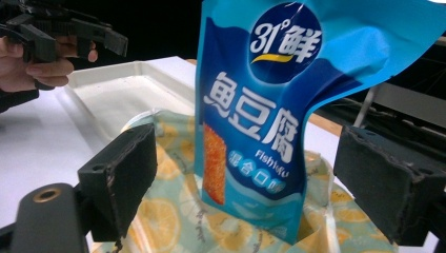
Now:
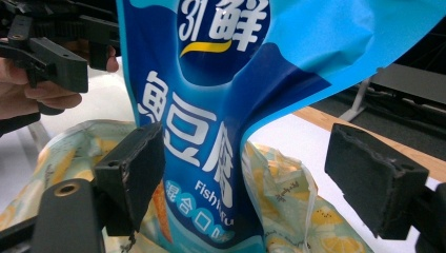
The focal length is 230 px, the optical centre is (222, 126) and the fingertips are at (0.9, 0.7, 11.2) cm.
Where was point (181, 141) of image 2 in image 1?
[248, 122]
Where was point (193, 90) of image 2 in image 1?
[261, 85]
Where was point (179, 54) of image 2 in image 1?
[250, 61]
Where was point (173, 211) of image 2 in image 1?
[233, 174]
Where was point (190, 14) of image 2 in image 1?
[262, 35]
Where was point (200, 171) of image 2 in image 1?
[260, 143]
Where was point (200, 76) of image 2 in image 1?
[267, 77]
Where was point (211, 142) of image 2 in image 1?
[270, 123]
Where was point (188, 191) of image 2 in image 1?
[250, 157]
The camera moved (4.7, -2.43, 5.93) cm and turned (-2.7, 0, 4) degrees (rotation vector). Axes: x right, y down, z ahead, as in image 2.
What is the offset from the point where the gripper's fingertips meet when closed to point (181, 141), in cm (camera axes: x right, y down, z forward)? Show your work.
Same point in image 1: (248, 122)
Lens distortion: small
With the camera's turn undone = (248, 122) rotated by (2.7, 0, -4) degrees = (247, 109)
Parallax in x = 247 − 181 = 66 px
Pixels from centre = 247 − 222 = 25 px
Depth = (focal length × move right − pixels from centre × move ahead) / parallax = (230 × 4.7 − 25 × 5.93) / 66 = (1081 − 148.25) / 66 = 932.75 / 66 = 14.1 cm
Right of the camera = (x − centre x) × depth / focal length = (181 − 222) × 14.1 / 230 = -2.5 cm
Down from the camera = (y − centre y) × depth / focal length = (141 − 126) × 14.1 / 230 = 0.9 cm
Offset = (right, down, depth) − fingertips = (-2.5, 0.9, 14.1) − (0.9, 0.7, 11.2) = (-3.4, 0.2, 2.9) cm
Is that point where the fingertips would close? no
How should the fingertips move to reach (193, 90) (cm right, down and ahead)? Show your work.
Same point in image 1: (261, 85)
Lens distortion: small
With the camera's turn undone = (261, 85) rotated by (2.7, 0, -4) degrees = (258, 71)
Parallax in x = 258 − 193 = 65 px
Pixels from centre = 258 − 222 = 36 px
Depth = (focal length × move right − pixels from centre × move ahead) / parallax = (230 × 4.7 − 36 × 5.93) / 65 = (1081 − 213.48) / 65 = 867.52 / 65 = 13.3 cm
Right of the camera = (x − centre x) × depth / focal length = (193 − 222) × 13.3 / 230 = -1.7 cm
Down from the camera = (y − centre y) × depth / focal length = (90 − 126) × 13.3 / 230 = -2.1 cm
Offset = (right, down, depth) − fingertips = (-1.7, -2.1, 13.3) − (0.9, 0.7, 11.2) = (-2.6, -2.8, 2.1) cm
Is that point where the fingertips would close? no
